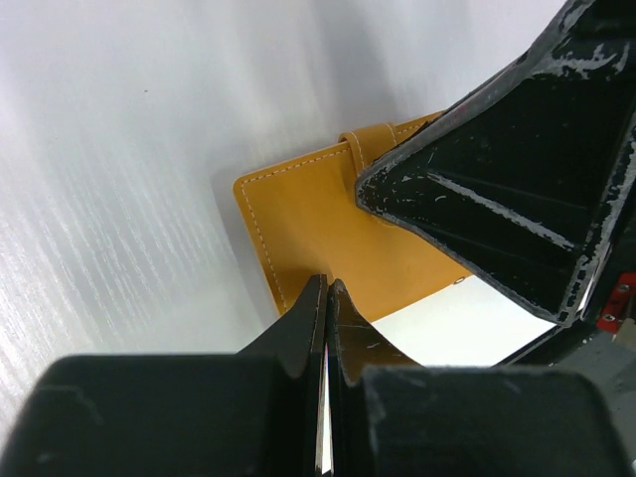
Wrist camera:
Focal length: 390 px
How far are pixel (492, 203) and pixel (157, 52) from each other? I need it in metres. It's about 0.12 m.
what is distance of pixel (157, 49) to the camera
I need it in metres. I'd estimate 0.13 m.
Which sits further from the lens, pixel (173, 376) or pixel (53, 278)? That's pixel (53, 278).
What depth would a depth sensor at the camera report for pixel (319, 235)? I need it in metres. 0.15 m, roughly.
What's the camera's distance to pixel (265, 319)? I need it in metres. It's 0.16 m away.
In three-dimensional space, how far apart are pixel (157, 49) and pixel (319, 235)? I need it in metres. Estimated: 0.09 m.
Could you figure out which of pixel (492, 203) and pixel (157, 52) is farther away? Pixel (157, 52) is deeper.
